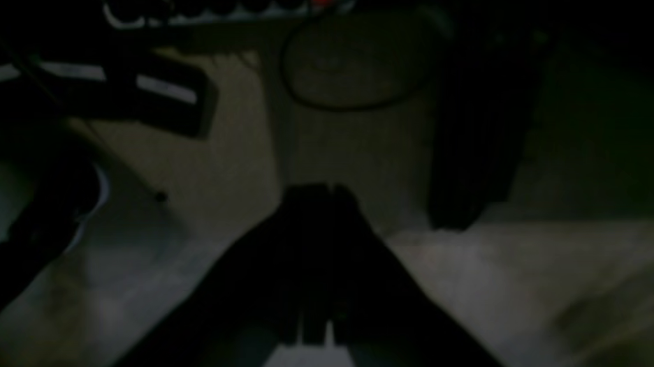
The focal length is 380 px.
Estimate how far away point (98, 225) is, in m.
0.825
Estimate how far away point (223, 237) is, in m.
0.821
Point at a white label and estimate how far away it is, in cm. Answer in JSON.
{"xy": [154, 85], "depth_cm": 58.6}
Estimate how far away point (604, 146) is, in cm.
65.0
